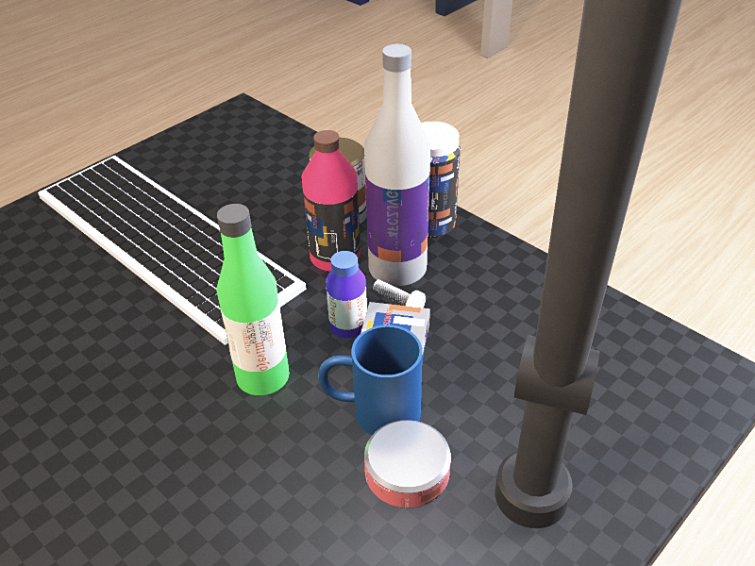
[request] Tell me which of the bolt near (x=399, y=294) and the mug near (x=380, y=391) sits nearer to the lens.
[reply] The mug
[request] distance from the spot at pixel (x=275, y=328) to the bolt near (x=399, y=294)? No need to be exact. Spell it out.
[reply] Nineteen centimetres
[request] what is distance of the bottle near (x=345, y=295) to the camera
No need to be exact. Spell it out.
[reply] Eighty-seven centimetres
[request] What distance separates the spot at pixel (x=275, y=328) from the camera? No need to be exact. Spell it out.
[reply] Eighty-one centimetres
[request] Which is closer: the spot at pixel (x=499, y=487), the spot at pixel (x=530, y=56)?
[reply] The spot at pixel (x=499, y=487)
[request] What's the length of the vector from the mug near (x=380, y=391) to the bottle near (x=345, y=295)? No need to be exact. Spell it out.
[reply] Fifteen centimetres
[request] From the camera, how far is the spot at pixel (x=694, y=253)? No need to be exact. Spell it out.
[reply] Two hundred two centimetres
